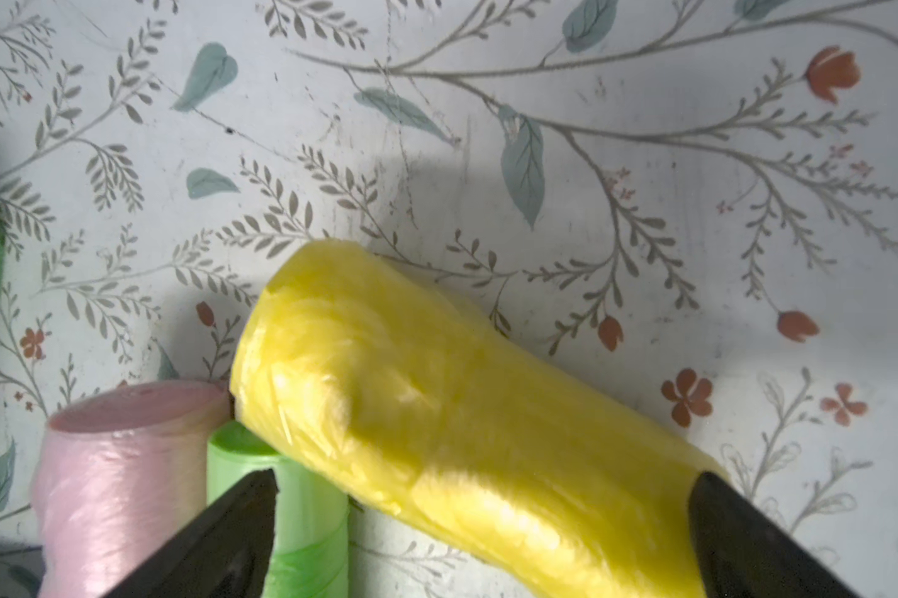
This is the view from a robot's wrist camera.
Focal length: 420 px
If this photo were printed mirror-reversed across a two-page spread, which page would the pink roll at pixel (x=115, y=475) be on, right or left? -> right
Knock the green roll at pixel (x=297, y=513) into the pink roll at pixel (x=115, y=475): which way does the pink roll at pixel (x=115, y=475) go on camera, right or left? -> left
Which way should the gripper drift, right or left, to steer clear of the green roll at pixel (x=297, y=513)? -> right
